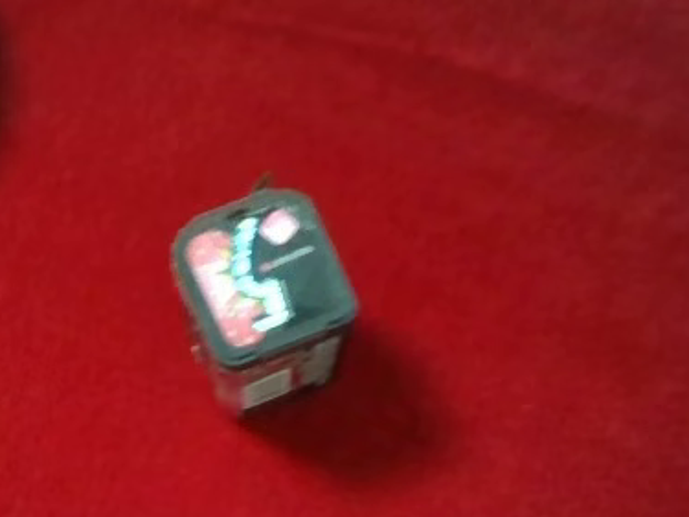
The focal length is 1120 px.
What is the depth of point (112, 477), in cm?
36.6
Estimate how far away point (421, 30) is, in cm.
40.0
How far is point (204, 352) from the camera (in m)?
0.32
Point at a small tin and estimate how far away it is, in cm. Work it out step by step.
Position in the image: (271, 300)
Endpoints: (193, 328), (340, 265)
Apparent size = √((340 - 193)² + (328 - 265)²) = 160 px
True size ≈ 4.3 cm
Depth = focal length × true size / apparent size = 1120 × 4.3 / 160 = 30.1 cm
